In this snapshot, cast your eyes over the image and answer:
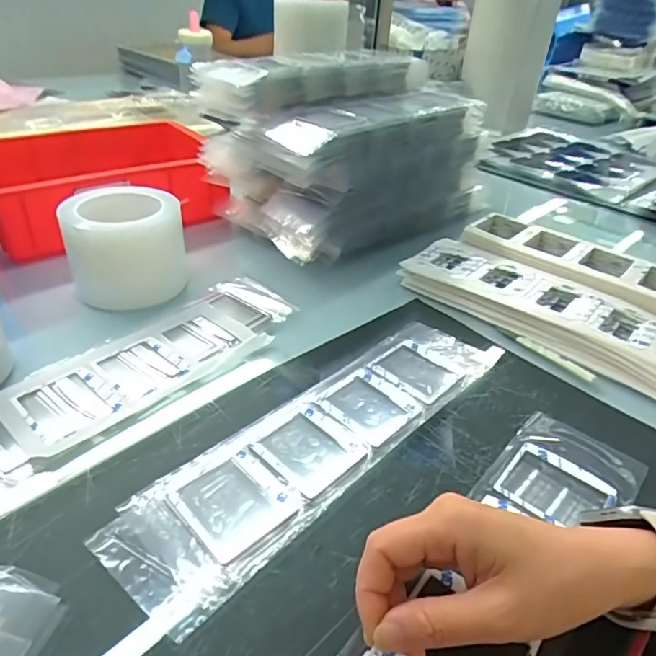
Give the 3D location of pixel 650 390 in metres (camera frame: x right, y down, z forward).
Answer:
(0.278, 0.054, 0.438)

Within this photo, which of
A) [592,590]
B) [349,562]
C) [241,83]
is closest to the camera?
[592,590]

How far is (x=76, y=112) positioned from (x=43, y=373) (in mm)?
618

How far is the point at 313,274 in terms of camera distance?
0.55 meters

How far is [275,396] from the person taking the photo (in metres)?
0.41

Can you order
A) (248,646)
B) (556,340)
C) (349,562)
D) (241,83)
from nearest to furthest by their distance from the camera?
(248,646), (349,562), (556,340), (241,83)

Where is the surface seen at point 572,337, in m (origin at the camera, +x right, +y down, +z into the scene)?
(0.229, 0.009, 0.478)

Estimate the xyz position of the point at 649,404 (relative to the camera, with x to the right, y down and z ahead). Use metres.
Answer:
(0.272, 0.065, 0.431)

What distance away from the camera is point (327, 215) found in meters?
0.55

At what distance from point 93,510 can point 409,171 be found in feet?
1.66

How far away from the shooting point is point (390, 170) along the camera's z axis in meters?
0.60

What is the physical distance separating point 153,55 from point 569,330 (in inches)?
60.04

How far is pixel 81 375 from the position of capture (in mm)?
413

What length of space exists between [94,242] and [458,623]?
0.43 meters

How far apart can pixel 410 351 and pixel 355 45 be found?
739 mm

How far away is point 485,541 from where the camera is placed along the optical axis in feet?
0.76

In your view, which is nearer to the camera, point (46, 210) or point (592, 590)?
point (592, 590)

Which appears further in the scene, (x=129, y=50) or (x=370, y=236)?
(x=129, y=50)

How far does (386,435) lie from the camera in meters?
0.38

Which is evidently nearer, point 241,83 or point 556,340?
point 556,340

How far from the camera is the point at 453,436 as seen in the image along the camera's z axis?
0.39 m

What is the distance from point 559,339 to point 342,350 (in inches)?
8.08

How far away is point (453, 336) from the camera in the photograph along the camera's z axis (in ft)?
1.61
